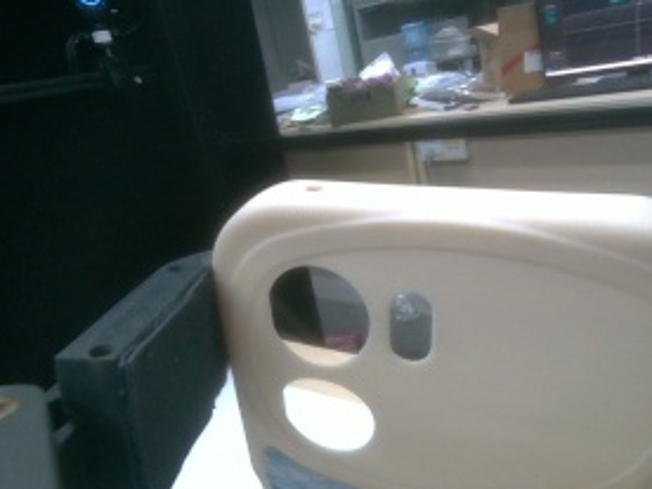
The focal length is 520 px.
(1) How far apart are pixel (485, 282) and pixel (416, 173) in real space, point to point (m)? Format: JSON
Solution: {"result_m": 1.77}
(2) Depth of pixel (542, 393) from the viewer (m)? Format: JSON
Solution: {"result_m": 0.07}
(3) Distance between pixel (518, 29) and pixel (350, 428) please
Report lengths in m. Format: JSON
Solution: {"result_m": 1.94}
(4) Need depth of pixel (485, 282) from the camera. Report lengths in m. Format: JSON
Solution: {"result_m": 0.07}
(5) How long would a straight line from pixel (20, 93) to pixel (542, 393) be (m)? Format: JSON
Solution: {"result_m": 1.43}
(6) distance camera pixel (350, 428)
Report lengths in m. Format: JSON
Solution: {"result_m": 0.08}
